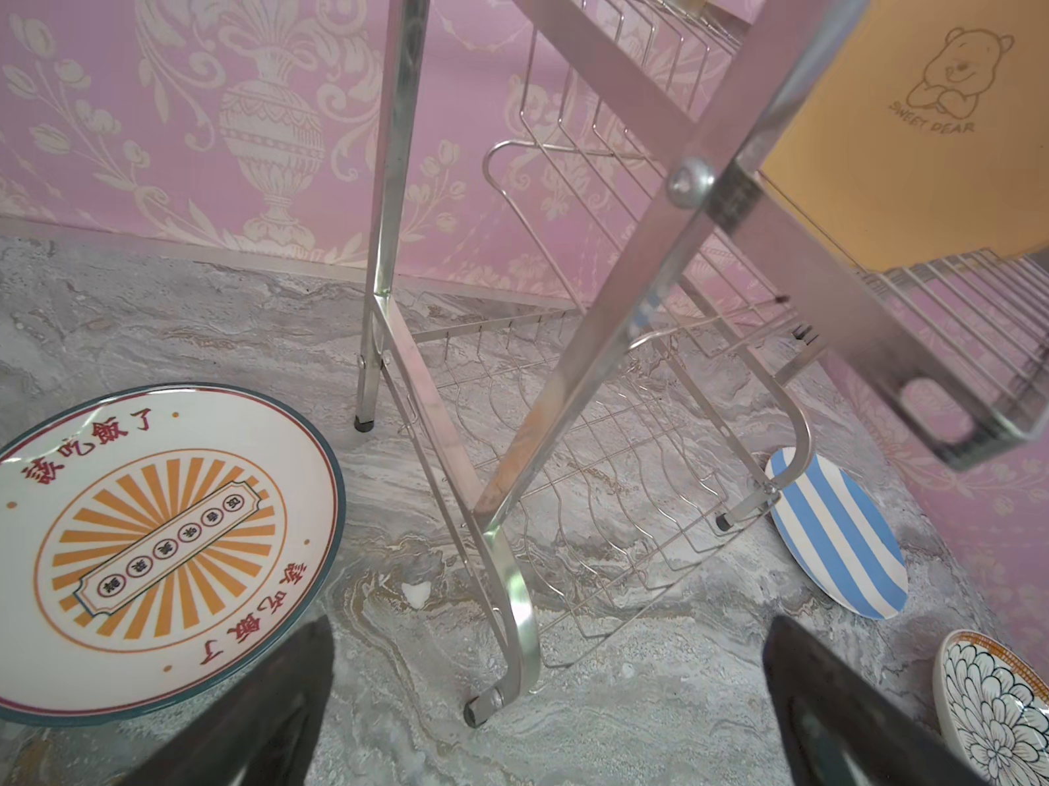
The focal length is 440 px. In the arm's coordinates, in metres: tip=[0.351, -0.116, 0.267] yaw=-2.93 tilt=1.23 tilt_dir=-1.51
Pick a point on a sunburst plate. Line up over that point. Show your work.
Sunburst plate: pixel (125, 549)
Spot straight below the gripper: (384, 750)
Error right in the image ≈ -0.178 m
Error up in the image ≈ 0.088 m
Image right, in the arm's axes = (cos(yaw), sin(yaw)) = (cos(-2.93), sin(-2.93)) = (-0.978, -0.210)
Image up, in the arm's axes = (-sin(yaw), cos(yaw)) = (0.210, -0.978)
Move = error right * image right + error up * image up = -0.178 * (-0.978, -0.210) + 0.088 * (0.210, -0.978) = (0.193, -0.049) m
Goal = tip + move = (0.351, -0.116) + (0.193, -0.049) = (0.544, -0.165) m
Length of the move = sqrt(0.193^2 + (-0.049)^2) = 0.199 m
Lined up to begin with (within 0.02 m)? 0.199 >= 0.02, so no
